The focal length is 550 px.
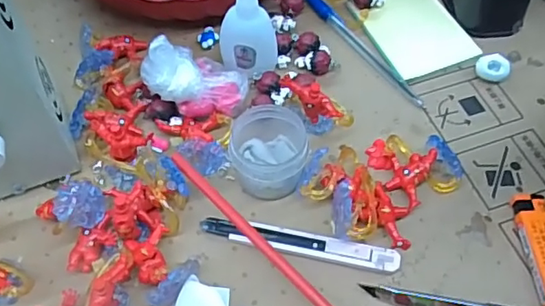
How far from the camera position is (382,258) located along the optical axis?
358mm

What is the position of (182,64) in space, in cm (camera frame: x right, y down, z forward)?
(-6.7, -6.5, 40.7)

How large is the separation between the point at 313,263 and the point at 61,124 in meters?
0.199

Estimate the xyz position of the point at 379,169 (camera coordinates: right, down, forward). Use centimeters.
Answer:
(7.9, 1.2, 40.8)

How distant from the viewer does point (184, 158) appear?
38.1cm

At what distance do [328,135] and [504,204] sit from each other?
136mm

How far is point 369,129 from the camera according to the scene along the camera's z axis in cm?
43.0

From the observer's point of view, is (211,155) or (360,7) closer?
(211,155)

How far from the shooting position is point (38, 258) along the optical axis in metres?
0.371

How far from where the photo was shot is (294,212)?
0.389m

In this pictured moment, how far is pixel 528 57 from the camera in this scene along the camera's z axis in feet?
1.554

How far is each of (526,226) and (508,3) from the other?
209 millimetres

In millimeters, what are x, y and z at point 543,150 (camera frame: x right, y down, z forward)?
(206, -2, 419)

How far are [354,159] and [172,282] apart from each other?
0.524ft

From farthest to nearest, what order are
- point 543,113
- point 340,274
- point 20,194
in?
point 543,113 > point 20,194 > point 340,274

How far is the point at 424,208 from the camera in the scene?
1.282 feet

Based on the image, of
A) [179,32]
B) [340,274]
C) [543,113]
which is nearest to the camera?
[340,274]

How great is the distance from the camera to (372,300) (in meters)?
0.351

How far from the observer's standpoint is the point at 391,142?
404 mm

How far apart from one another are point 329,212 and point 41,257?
200 mm

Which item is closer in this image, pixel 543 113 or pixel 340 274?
pixel 340 274

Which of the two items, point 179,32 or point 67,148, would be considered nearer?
point 67,148

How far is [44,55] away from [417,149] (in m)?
0.319
